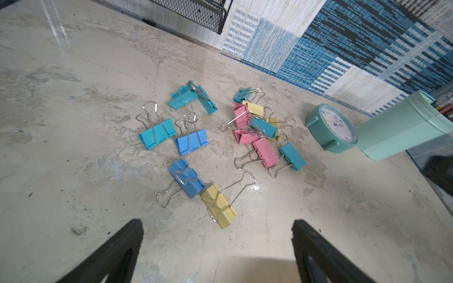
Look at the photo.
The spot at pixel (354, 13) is 191 mm above the table.
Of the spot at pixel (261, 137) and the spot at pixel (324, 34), the spot at pixel (324, 34) is higher.
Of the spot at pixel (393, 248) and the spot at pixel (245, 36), the spot at pixel (393, 248) is lower.
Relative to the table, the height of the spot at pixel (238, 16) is 81 mm.
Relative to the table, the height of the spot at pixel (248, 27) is 71 mm.
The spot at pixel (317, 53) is 86 mm above the table.
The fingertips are 117 mm off the table.
